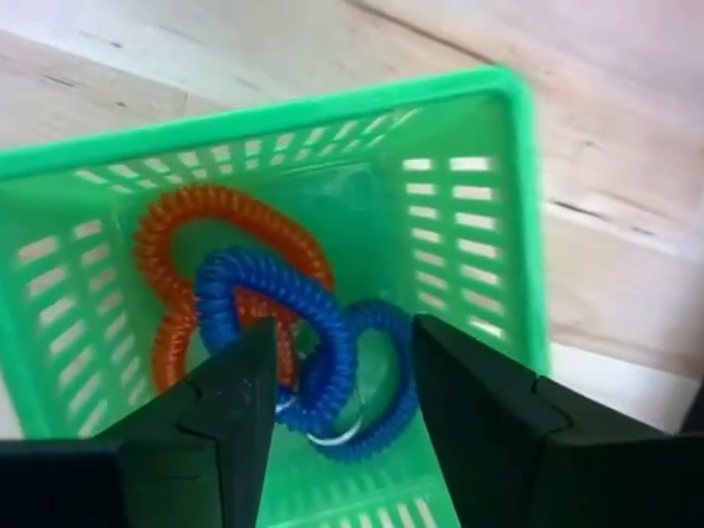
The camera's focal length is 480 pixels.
Give me the range from the camera to the surface at (275, 128).
[a] 91 millimetres [b] 42 millimetres
a
Please report the distance between the lens and the surface at (175, 430).
[a] 29 millimetres [b] 59 millimetres
b
For the log: distance between the surface at (477, 486) and the surface at (182, 371)?
[a] 179 millimetres [b] 48 millimetres [c] 93 millimetres [d] 25 millimetres
c
is the camera less than 300 millimetres away from the surface at (182, 371)
[a] Yes [b] No
a
Estimate the camera's range to the surface at (264, 154).
[a] 65 millimetres [b] 116 millimetres
b
Depth reading at the surface at (477, 486)?
[a] 78 millimetres [b] 142 millimetres [c] 43 millimetres [d] 23 millimetres
a
quick q: the surface at (302, 167) under 60 millimetres from the cam?
[a] No [b] Yes
a
